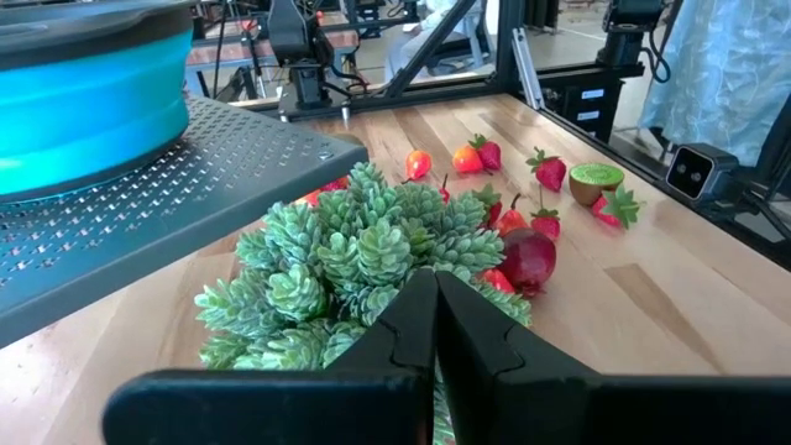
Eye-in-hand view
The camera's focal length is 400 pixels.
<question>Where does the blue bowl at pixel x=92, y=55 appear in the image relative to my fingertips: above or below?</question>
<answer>Above.</answer>
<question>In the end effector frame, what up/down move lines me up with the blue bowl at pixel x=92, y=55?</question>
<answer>6.7 centimetres up.</answer>
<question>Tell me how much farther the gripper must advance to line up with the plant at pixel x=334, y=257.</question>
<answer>5.5 centimetres.</answer>
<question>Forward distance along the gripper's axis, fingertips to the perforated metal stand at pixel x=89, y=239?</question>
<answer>7.5 centimetres.</answer>
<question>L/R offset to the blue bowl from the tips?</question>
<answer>14.9 centimetres to the left.</answer>
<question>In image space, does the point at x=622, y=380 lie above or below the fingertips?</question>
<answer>Below.</answer>
